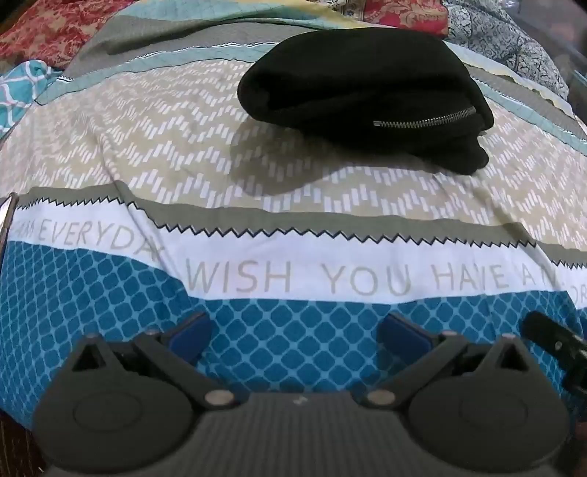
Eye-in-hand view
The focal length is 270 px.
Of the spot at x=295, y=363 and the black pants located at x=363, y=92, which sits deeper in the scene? the black pants located at x=363, y=92
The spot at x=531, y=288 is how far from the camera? 15.3 cm
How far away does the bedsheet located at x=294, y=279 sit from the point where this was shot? 15.5 cm
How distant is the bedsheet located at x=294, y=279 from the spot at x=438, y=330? 9.0 cm
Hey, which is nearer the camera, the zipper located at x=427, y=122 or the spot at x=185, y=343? the spot at x=185, y=343
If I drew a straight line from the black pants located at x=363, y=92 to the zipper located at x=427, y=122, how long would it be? 5.4 cm
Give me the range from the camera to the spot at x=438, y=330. 14.0 cm
